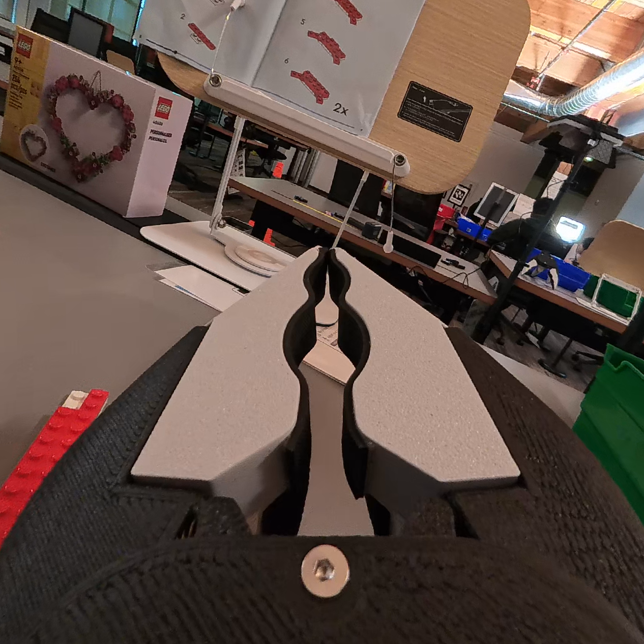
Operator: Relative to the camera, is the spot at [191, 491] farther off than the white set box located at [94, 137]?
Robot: no
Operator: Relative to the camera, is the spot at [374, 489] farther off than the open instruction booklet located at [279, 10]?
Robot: no
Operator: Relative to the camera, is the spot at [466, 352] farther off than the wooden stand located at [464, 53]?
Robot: no
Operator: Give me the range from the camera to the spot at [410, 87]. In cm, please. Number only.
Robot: 39.1
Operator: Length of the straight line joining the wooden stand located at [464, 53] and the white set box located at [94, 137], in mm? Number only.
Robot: 396
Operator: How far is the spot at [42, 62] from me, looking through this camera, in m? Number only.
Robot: 0.421
